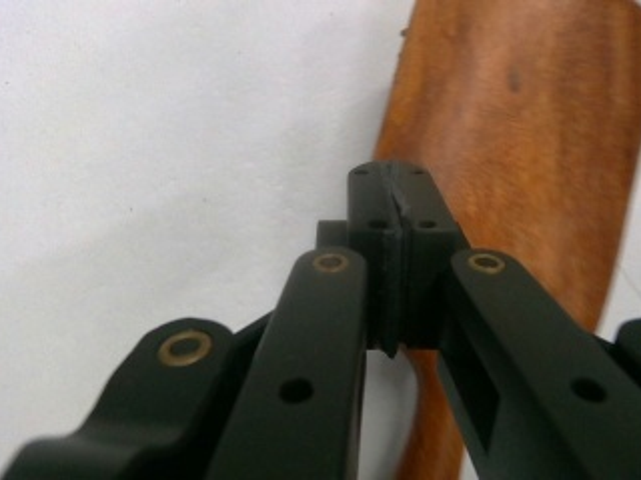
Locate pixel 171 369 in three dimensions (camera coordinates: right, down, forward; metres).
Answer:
(-0.021, 0.018, 0.062)

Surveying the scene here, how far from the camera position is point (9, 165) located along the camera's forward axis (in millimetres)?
164

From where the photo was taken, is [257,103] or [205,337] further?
[257,103]

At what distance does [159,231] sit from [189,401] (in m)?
0.114

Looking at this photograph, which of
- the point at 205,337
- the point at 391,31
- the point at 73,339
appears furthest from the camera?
the point at 391,31

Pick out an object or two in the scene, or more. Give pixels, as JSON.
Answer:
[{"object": "brush", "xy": [541, 151]}]

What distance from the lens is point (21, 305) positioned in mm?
154

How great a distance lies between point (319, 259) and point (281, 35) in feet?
0.422

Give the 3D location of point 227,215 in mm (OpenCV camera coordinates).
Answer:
(-34, -9, 162)

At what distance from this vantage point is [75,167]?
0.539 ft

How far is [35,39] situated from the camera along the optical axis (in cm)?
17.3

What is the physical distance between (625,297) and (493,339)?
136 mm

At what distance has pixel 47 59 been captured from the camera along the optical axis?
172mm

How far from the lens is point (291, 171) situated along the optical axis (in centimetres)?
16.6

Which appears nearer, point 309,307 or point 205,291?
point 309,307

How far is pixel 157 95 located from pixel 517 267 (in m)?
0.148

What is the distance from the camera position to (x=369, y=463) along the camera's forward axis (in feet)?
0.480

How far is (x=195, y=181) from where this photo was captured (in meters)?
0.164
